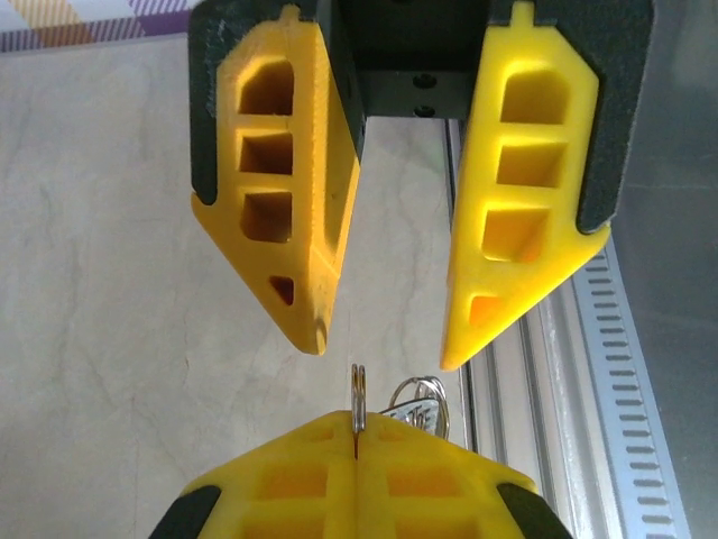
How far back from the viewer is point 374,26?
0.336ft

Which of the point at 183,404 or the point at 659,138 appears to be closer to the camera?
the point at 183,404

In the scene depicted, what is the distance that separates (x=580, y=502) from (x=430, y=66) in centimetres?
31.5

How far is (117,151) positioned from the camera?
0.516 meters

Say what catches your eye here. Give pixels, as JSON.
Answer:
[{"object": "keyring", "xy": [358, 395]}]

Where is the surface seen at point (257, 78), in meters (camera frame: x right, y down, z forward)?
(-0.018, -0.037, 0.084)

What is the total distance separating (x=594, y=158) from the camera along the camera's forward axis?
73 millimetres

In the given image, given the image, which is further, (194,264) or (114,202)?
(114,202)

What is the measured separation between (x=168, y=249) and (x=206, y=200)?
39.1 cm

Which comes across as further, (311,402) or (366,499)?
(311,402)

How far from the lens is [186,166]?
49.0 centimetres

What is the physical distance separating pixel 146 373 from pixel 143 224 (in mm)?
163

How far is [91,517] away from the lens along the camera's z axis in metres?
0.341

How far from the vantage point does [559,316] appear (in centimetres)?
36.0

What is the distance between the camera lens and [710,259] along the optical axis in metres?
0.363

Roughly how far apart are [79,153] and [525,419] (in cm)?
55.9

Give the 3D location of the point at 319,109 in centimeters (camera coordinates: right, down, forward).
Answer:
(-0.6, -3.0, 8.1)

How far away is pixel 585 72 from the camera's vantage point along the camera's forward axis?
0.072 meters
